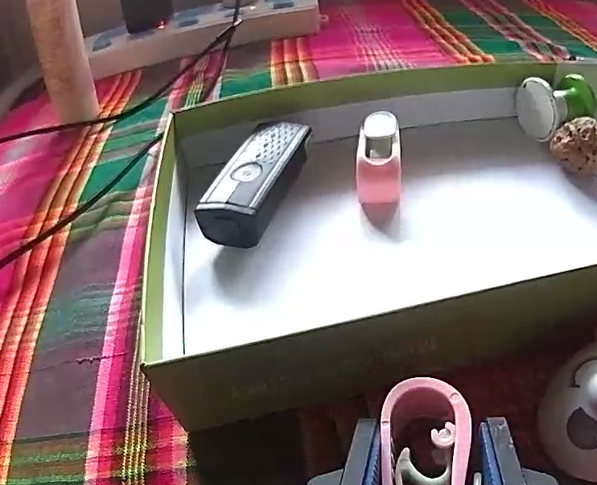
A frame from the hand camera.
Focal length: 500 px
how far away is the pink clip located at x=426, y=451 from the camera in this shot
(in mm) 112 millimeters
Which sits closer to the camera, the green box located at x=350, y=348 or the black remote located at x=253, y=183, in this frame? the green box
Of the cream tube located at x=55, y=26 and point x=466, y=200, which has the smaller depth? point x=466, y=200
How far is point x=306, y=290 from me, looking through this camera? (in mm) 178 millimeters
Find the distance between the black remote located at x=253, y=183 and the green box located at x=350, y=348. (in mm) 88 millimeters
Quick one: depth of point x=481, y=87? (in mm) 238 millimeters
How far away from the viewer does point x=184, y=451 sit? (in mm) 140 millimeters
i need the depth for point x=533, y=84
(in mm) 219 millimeters
